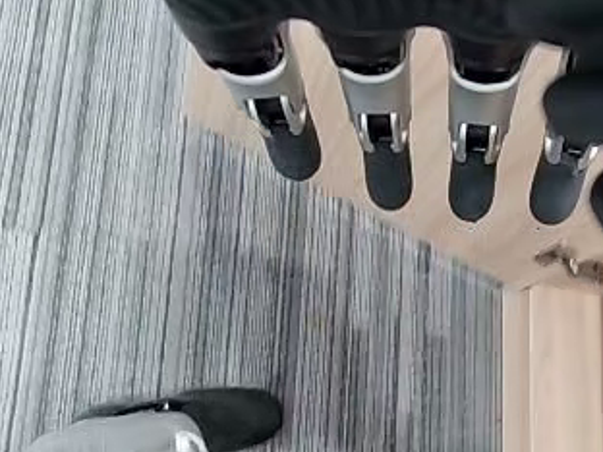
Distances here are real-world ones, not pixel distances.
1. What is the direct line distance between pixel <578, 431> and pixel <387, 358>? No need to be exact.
I'd say 9 inches.
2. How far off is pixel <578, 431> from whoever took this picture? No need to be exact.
25 inches from the camera.
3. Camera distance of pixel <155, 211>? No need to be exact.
About 26 inches.
